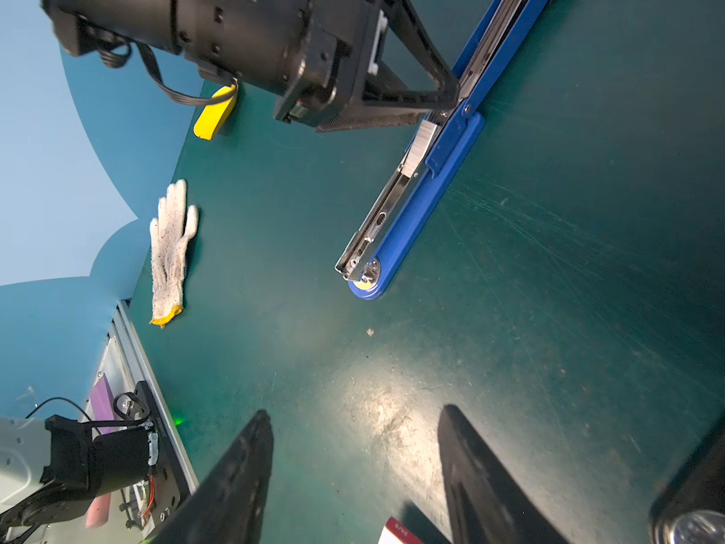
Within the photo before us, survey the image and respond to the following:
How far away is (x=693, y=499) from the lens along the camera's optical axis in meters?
0.136

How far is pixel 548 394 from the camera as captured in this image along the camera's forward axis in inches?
6.87

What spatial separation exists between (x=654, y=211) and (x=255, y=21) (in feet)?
0.692

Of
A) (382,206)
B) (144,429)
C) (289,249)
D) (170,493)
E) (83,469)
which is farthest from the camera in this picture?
(144,429)

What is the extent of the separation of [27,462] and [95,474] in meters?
0.071

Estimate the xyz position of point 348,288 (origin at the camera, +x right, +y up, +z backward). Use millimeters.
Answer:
(-13, -12, -262)

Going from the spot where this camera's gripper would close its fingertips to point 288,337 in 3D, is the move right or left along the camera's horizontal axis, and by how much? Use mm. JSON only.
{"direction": "left", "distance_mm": 67}

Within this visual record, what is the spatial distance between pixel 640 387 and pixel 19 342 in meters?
0.816

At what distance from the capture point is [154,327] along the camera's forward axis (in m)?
0.488

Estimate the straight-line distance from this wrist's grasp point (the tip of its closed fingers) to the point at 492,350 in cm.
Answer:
12.6

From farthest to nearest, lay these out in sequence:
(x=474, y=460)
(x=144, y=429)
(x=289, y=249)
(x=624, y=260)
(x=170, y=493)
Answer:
(x=144, y=429), (x=170, y=493), (x=289, y=249), (x=624, y=260), (x=474, y=460)

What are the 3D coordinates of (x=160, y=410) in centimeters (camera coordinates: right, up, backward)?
(-28.5, -18.0, -43.0)

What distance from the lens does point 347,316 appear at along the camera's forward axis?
0.853 ft

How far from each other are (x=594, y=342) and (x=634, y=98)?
124 millimetres

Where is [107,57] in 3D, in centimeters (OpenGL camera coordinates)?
(-12.9, 10.2, -14.2)

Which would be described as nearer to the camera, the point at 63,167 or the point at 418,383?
the point at 418,383

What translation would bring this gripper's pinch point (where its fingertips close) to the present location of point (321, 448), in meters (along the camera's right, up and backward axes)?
(-0.029, -0.091, -0.162)

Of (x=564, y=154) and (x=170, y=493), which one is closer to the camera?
(x=564, y=154)

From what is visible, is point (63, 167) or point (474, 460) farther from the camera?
point (63, 167)

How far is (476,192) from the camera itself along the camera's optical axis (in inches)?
8.21

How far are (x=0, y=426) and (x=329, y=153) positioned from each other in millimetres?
409

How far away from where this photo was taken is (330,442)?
255mm

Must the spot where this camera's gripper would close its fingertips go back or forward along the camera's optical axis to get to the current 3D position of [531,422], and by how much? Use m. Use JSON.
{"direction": "forward", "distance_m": 0.080}

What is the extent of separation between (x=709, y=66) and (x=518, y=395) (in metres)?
0.180

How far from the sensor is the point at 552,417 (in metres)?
0.172

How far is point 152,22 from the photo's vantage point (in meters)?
0.126

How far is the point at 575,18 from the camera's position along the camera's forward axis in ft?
0.602
